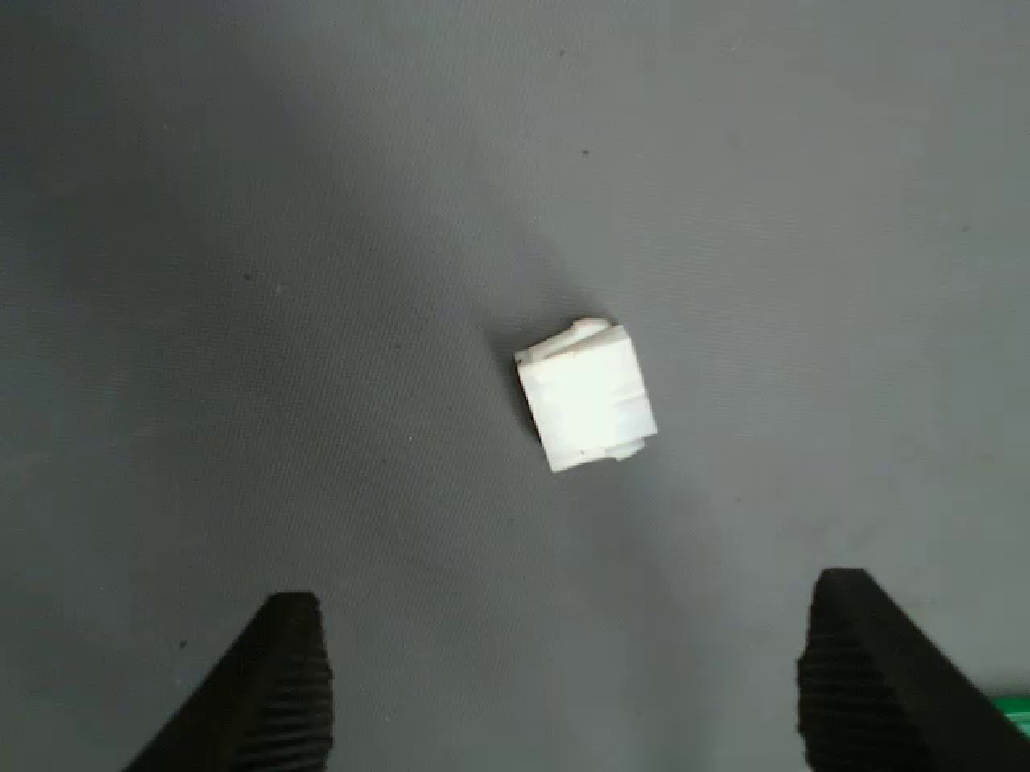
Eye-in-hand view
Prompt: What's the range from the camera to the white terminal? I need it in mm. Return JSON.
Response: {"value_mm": 190}

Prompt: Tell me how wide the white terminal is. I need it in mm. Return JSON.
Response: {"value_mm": 23}

